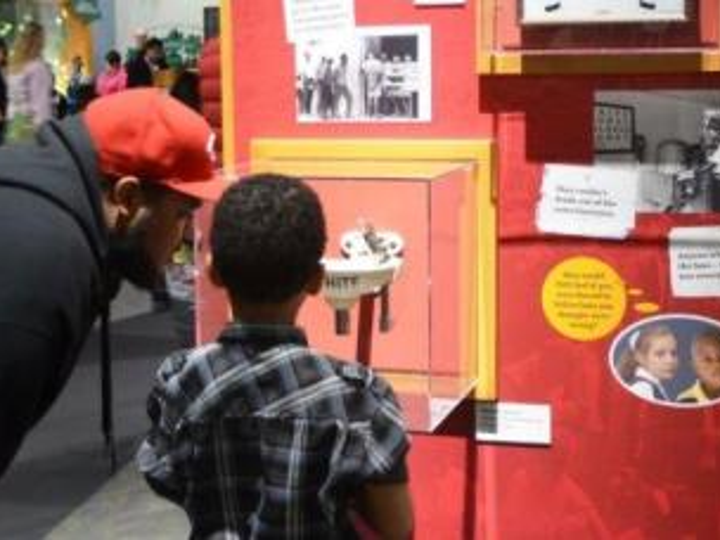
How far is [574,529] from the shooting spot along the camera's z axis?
3.04 metres

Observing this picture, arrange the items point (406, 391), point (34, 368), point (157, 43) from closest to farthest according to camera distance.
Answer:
point (34, 368), point (406, 391), point (157, 43)

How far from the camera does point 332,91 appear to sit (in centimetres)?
294

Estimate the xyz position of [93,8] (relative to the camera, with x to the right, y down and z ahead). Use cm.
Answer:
(-269, -264, 1578)

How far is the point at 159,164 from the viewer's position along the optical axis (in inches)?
68.0

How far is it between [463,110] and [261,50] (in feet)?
1.34

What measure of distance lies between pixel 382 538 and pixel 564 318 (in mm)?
991

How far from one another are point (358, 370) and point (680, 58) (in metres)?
1.04

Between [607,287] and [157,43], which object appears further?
[157,43]

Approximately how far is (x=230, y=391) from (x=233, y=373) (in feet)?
0.08

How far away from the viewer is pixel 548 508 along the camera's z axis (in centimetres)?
305

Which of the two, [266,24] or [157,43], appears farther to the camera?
[157,43]

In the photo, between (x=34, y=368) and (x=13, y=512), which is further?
(x=13, y=512)

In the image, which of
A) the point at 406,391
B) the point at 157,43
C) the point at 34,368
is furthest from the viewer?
the point at 157,43

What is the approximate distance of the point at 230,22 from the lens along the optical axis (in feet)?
9.85

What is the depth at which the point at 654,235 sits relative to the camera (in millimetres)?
2873

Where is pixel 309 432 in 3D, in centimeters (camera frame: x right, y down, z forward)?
(-6, 20, 196)

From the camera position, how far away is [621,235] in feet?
9.47

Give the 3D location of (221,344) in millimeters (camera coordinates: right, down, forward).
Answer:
(-181, 98, 2052)

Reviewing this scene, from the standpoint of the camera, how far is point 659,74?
2793 mm

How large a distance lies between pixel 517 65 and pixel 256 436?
3.62 ft

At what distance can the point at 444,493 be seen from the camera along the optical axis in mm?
3093

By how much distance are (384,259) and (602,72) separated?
0.51 metres
